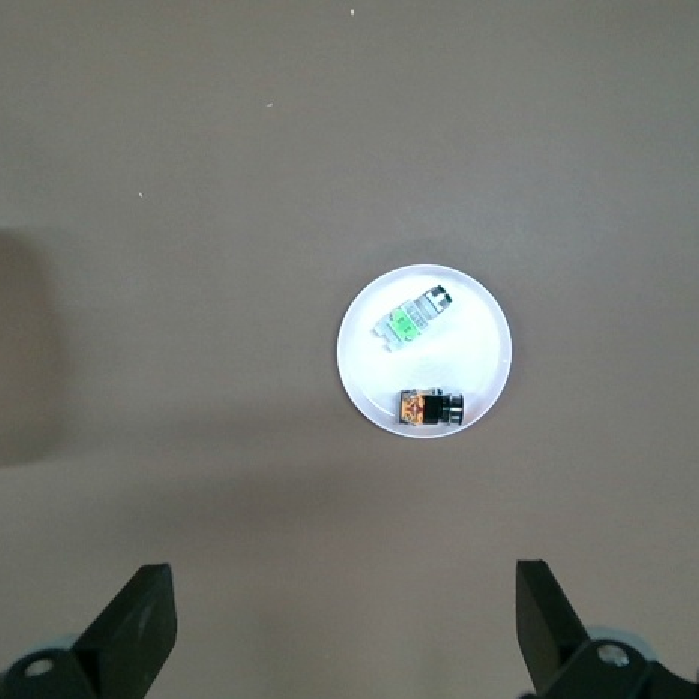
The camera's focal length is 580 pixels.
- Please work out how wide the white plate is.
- 7.3 inches.
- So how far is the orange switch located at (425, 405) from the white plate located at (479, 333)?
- 3.9 inches.
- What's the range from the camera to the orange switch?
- 24.0 inches.
